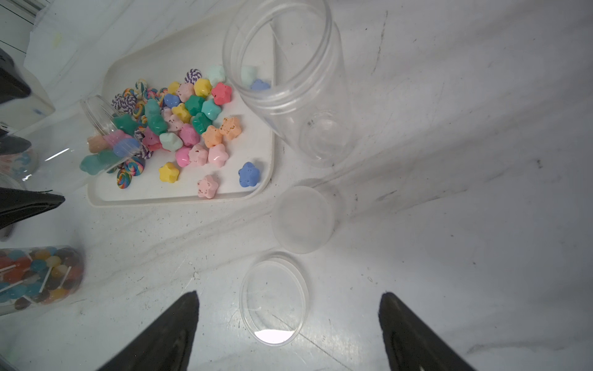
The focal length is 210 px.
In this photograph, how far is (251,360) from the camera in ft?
0.625

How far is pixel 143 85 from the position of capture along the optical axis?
304mm

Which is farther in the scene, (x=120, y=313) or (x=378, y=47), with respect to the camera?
(x=120, y=313)

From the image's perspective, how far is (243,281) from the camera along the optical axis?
0.200m

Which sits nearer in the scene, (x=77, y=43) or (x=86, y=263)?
(x=86, y=263)

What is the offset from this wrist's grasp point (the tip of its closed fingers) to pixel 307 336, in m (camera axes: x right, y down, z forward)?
(0.016, 0.069, 0.081)

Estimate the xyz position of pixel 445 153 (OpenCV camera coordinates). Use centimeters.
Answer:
(12.1, -2.3, 15.9)

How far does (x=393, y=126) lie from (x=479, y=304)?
0.434 feet

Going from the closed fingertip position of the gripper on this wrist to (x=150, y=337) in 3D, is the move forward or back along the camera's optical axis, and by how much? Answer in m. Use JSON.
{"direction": "back", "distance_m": 0.027}

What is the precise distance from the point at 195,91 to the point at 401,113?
0.768 ft

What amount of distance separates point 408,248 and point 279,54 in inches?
8.69

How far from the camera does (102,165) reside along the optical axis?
22.4 cm

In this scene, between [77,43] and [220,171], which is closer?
[220,171]

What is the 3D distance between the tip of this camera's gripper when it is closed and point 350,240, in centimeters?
9.6

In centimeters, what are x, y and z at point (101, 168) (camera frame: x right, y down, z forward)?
(-20.3, -1.8, 22.5)

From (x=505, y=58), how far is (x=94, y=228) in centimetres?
49.8

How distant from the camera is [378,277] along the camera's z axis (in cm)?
16.3

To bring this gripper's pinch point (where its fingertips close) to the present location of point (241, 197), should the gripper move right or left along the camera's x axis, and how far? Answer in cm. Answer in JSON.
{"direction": "left", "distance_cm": 5.1}

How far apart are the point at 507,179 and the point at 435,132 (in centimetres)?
5.4

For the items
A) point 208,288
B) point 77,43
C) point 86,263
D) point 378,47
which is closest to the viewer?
point 378,47

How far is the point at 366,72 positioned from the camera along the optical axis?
19.1cm

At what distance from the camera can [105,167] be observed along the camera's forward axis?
0.747 feet

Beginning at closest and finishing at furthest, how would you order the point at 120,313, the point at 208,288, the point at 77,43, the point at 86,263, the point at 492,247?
1. the point at 492,247
2. the point at 208,288
3. the point at 120,313
4. the point at 86,263
5. the point at 77,43

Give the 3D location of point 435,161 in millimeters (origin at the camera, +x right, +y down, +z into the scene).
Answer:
(114, -17, 160)

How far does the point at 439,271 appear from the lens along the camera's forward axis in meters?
0.149

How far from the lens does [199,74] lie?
0.892 ft

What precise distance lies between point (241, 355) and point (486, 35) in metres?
0.326
